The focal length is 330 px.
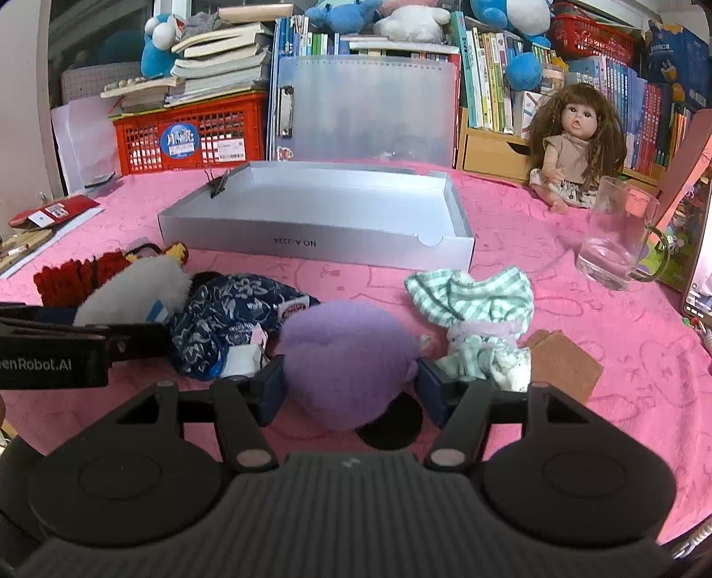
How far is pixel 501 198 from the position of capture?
1.525 ft

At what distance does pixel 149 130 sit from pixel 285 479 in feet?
2.55

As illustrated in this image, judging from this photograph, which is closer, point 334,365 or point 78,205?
point 334,365

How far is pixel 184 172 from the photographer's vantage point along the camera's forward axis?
58.1 cm

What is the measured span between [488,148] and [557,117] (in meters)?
0.15

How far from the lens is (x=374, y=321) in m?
0.14

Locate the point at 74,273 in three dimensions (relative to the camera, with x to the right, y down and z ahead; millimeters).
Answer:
(-205, -7, 182)

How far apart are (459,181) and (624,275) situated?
12.92 inches

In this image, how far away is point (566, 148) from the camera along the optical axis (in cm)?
44.5

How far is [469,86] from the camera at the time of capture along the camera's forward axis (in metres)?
0.54

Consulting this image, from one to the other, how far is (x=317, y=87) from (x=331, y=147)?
119 mm

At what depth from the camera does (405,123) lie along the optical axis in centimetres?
54.6

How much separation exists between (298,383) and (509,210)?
412mm

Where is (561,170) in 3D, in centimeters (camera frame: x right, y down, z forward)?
(35.4, -19.2, 45.6)

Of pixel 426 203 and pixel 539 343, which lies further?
pixel 426 203

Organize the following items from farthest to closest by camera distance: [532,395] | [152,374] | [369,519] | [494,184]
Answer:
[494,184] → [152,374] → [532,395] → [369,519]

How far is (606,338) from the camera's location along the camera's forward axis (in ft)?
0.67

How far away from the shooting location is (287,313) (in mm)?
194

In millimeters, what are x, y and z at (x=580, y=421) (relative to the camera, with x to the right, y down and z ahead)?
(56, 34, 62)

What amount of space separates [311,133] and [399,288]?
42.5 centimetres

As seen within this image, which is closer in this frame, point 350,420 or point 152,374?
point 350,420

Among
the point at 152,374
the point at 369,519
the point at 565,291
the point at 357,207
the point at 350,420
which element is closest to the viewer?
the point at 369,519

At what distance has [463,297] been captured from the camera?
0.17 metres
